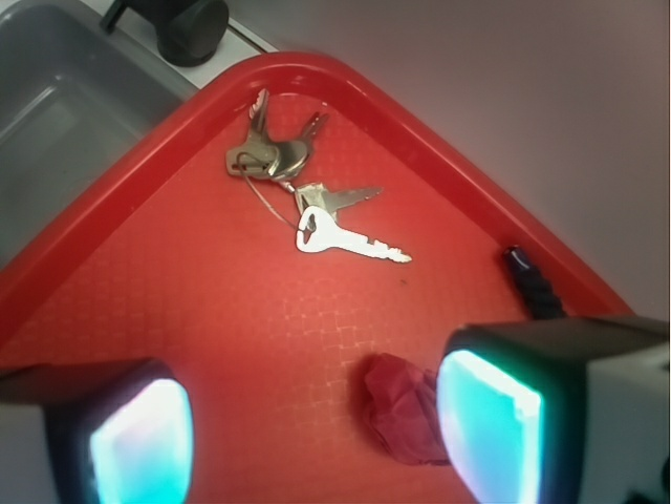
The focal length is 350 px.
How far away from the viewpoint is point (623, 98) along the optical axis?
126mm

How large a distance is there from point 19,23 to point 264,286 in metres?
0.239

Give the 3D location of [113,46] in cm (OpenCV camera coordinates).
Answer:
(-12.1, -12.4, 19.1)

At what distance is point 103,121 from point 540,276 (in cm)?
29.4

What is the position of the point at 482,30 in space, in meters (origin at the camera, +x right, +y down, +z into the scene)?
(0.071, -0.098, 0.141)

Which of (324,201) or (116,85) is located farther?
(116,85)

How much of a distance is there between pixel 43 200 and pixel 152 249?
0.124m

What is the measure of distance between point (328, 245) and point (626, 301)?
184 millimetres

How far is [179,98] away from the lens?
0.191 m

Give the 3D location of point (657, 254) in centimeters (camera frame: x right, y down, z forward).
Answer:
(17.5, -0.1, 16.1)

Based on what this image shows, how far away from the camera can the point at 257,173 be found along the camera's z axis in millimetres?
175

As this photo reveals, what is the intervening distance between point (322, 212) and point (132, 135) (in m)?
0.151

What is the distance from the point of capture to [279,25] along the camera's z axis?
0.198 metres

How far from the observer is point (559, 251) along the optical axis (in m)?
0.190

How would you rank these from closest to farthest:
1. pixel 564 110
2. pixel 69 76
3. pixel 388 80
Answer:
1. pixel 564 110
2. pixel 388 80
3. pixel 69 76

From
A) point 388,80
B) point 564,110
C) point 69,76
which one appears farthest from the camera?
point 69,76

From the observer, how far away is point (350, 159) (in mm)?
192

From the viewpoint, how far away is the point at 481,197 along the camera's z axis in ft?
0.624

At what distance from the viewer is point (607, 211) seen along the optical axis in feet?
0.539

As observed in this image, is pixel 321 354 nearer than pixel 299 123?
Yes

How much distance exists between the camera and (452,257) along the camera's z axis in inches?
7.40

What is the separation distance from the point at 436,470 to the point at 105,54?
0.296 metres

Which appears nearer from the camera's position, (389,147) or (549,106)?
(549,106)
